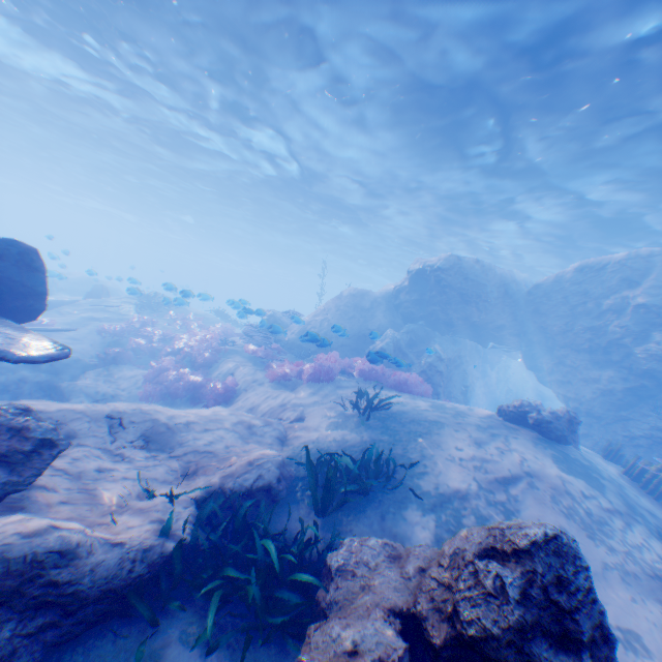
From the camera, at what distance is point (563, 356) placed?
605 inches

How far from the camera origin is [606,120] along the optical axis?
11211 mm

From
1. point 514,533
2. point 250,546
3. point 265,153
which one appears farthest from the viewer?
point 265,153

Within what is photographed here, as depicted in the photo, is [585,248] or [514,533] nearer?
[514,533]

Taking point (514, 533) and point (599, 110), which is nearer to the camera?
point (514, 533)

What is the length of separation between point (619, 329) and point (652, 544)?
9.64 metres

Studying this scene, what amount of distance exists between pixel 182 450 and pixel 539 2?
529 inches

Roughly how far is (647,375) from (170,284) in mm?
18710

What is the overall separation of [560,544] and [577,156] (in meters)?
16.0

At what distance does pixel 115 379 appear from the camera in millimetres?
13906

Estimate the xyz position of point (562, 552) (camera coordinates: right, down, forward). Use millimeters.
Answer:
(1735, 1665, 2484)

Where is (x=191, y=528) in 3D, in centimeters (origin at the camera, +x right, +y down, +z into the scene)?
(-184, 260, 437)

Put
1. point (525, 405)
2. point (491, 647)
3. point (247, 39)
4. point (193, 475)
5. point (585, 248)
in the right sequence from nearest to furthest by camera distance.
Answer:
point (491, 647)
point (193, 475)
point (525, 405)
point (247, 39)
point (585, 248)

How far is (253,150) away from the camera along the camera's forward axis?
19453 millimetres

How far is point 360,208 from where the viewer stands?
23.9 metres

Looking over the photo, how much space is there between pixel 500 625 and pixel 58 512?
4.89 m

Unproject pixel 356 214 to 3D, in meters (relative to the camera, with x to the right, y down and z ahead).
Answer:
(1.93, -8.87, 25.22)

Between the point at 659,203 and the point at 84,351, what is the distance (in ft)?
89.5

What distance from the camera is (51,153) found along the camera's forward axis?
29312 mm

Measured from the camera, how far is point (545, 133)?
41.0ft

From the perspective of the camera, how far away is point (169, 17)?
38.1ft

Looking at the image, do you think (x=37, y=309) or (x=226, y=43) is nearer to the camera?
(x=37, y=309)

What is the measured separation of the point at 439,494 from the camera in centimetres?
624
